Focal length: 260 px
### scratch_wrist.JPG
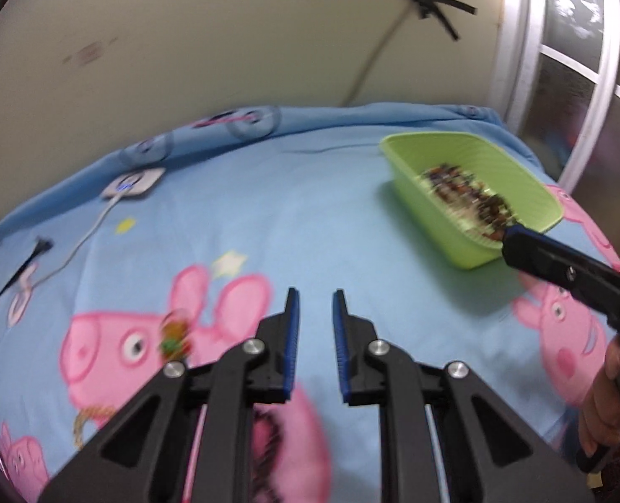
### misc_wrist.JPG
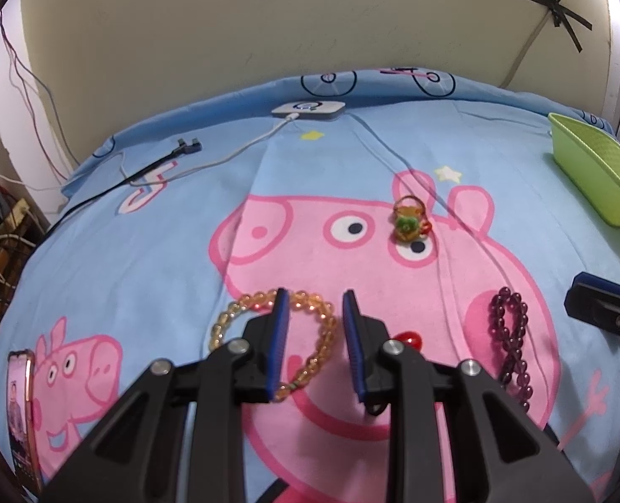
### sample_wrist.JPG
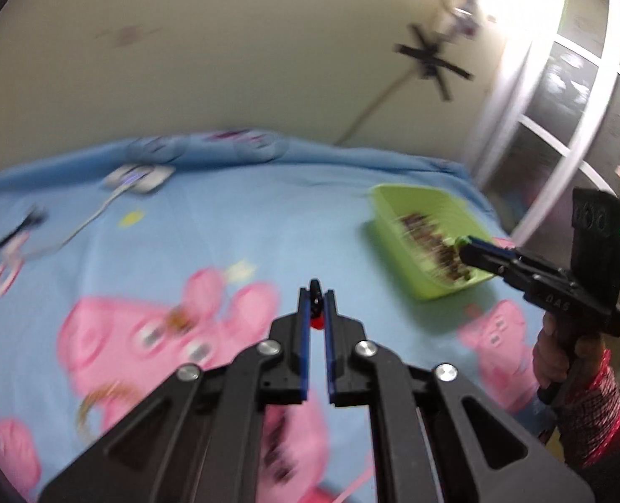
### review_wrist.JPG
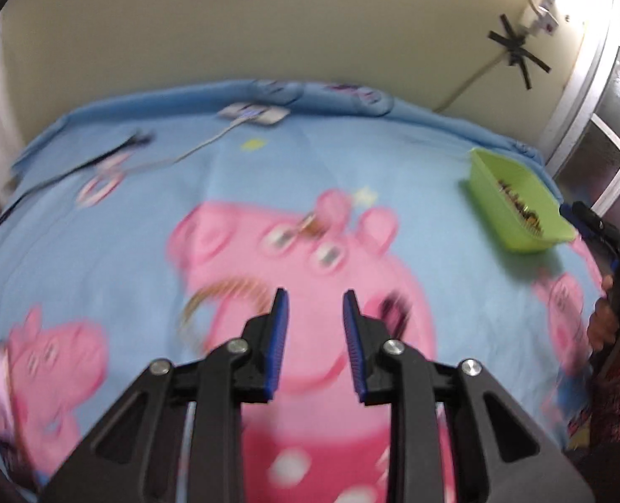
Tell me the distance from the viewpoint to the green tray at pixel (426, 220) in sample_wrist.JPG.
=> about 36.7cm
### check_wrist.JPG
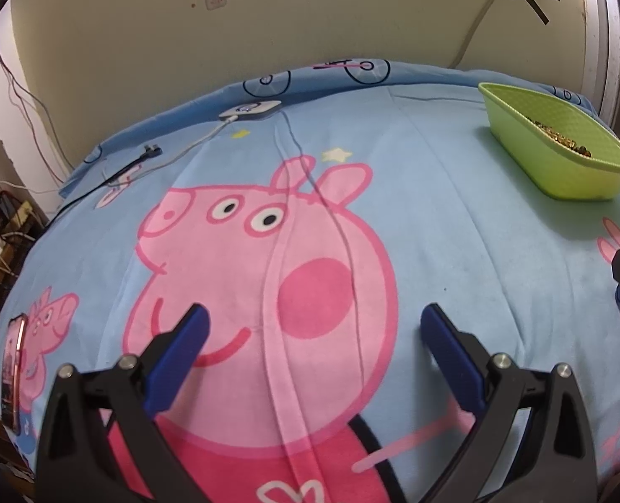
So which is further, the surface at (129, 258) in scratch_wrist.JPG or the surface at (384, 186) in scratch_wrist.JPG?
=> the surface at (384, 186) in scratch_wrist.JPG
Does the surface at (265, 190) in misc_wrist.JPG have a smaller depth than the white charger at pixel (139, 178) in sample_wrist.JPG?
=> yes
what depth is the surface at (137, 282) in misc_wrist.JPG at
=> about 16.3cm
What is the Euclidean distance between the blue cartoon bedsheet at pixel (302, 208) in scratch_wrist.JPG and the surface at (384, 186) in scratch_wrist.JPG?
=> about 9.7cm
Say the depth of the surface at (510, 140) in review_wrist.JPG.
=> about 42.5cm
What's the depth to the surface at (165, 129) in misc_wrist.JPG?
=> about 34.8cm
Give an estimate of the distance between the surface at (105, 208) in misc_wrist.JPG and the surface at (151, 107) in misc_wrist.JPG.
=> about 21.4cm
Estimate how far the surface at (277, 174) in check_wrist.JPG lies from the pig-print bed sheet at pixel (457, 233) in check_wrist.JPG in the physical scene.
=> about 15.2cm
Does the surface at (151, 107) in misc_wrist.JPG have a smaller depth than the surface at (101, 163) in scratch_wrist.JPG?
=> no
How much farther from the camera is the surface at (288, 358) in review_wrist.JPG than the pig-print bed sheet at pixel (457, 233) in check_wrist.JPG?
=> 2.6cm
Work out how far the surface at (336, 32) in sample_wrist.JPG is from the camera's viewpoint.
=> about 27.6cm
